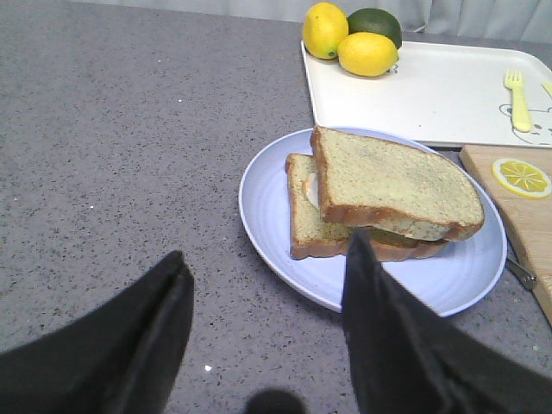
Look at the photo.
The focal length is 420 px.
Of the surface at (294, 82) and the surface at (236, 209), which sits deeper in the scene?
the surface at (294, 82)

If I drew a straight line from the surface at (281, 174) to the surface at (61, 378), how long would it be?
35.1 centimeters

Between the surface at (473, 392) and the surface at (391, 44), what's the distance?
56.8 centimeters

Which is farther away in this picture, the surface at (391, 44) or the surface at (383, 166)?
the surface at (391, 44)

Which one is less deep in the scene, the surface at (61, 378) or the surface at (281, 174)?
the surface at (61, 378)

